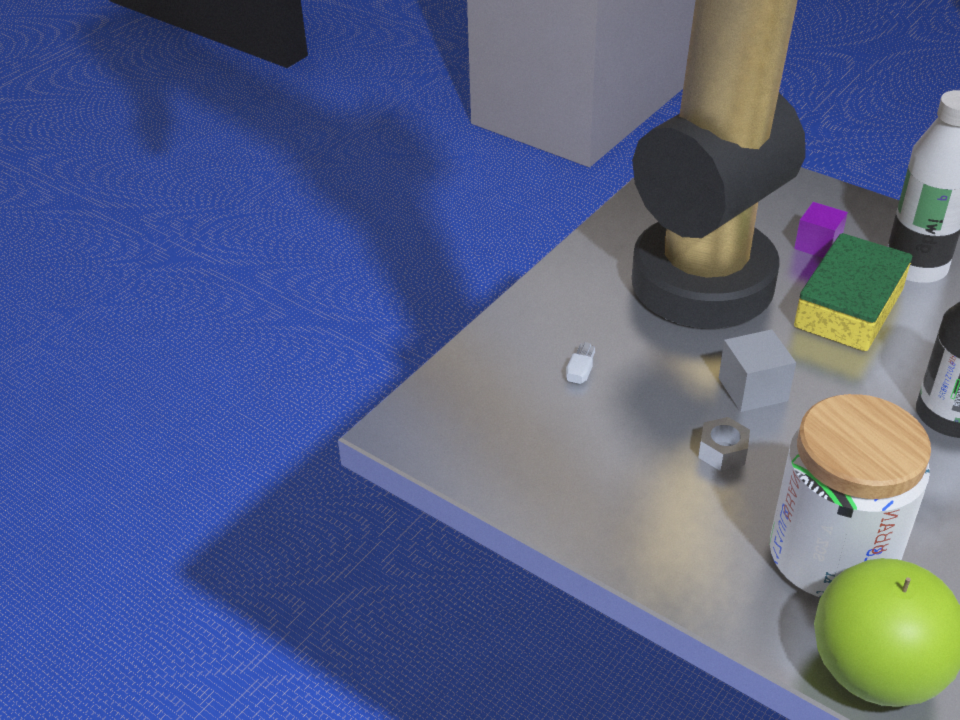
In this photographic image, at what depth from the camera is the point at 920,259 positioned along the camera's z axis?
95.2cm

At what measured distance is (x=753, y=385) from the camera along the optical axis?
84.6cm

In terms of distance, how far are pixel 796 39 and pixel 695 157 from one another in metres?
1.987

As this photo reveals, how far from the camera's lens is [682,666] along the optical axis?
1469 mm

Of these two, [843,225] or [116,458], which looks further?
[116,458]

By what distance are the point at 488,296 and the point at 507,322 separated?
107.4cm

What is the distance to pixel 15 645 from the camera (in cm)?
151.5

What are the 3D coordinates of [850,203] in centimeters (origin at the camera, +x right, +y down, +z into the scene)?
(32.7, -13.8, 105.0)

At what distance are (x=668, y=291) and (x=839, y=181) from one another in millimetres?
264

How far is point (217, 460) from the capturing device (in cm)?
174.6

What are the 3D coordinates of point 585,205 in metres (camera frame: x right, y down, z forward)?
(0.196, -0.286, 2.203)

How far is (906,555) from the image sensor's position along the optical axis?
2.501 ft

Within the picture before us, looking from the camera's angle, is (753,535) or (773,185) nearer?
(753,535)

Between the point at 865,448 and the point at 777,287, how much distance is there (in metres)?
0.306

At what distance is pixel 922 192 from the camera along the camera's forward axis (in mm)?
917

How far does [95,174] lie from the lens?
2319 millimetres

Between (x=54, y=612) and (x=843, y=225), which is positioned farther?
(x=54, y=612)

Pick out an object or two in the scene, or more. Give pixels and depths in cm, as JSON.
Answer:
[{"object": "sponge", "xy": [852, 291], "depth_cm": 90.5}, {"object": "jar", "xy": [848, 489], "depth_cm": 67.0}]
